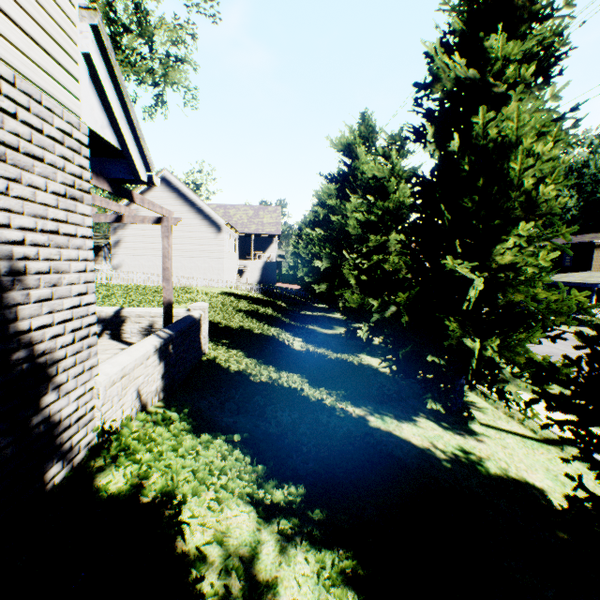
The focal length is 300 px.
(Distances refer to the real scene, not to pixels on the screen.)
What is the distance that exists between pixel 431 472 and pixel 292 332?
32.6 feet

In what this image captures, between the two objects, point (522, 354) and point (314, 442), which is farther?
point (522, 354)

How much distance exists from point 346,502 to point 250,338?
888 centimetres

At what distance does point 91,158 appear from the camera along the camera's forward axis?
409cm

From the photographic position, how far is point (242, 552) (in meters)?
2.50

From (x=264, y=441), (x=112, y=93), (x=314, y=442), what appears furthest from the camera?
(x=314, y=442)

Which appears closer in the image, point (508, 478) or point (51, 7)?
point (51, 7)

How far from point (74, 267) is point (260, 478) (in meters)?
3.06

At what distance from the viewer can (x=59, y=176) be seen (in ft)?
8.96

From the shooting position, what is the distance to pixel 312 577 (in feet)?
8.29

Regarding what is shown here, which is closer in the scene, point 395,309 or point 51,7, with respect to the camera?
point 51,7

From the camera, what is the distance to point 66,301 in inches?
112

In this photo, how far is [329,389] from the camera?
25.3ft

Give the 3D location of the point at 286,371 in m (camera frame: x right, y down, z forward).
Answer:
(-0.39, 2.06, 8.63)

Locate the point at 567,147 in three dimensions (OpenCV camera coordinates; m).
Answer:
(5.61, -3.19, 6.29)

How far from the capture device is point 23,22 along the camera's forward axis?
2316 mm

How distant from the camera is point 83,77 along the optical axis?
301 cm

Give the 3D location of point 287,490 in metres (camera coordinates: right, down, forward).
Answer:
(-0.15, 2.27, 3.57)

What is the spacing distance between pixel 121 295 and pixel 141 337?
11.9 metres

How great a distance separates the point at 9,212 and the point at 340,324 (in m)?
17.5

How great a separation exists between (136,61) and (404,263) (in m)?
23.3

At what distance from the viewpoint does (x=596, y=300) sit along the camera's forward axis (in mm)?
30953

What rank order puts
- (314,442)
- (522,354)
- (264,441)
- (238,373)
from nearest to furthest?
(264,441) < (314,442) < (522,354) < (238,373)
